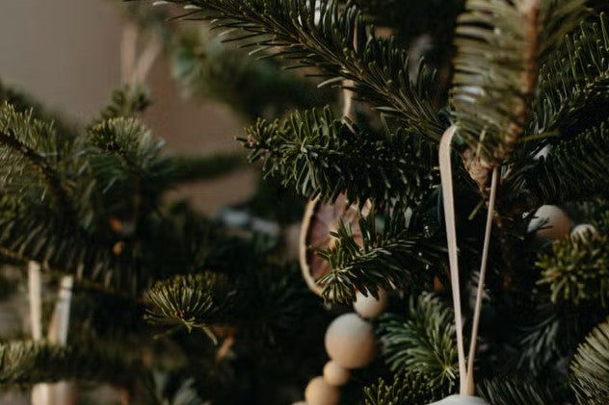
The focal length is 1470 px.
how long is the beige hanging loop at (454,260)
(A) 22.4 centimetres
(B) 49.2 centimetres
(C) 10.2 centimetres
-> (C) 10.2 centimetres
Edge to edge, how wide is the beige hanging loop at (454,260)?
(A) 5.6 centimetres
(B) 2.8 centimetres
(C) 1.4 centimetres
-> (C) 1.4 centimetres
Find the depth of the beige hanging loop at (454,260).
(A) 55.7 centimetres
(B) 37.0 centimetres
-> (A) 55.7 centimetres
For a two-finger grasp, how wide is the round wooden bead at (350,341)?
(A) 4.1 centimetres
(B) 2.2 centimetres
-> (B) 2.2 centimetres
